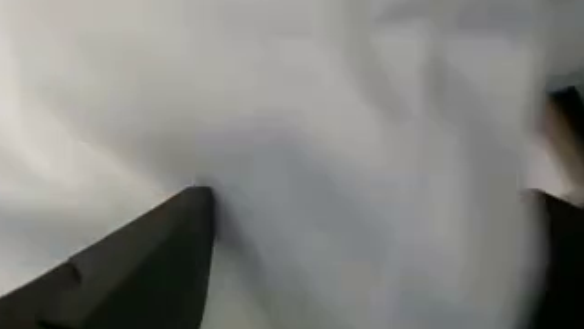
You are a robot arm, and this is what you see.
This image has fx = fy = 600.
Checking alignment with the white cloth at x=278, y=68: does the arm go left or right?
With respect to the fingers, the white cloth at x=278, y=68 is located on the left.

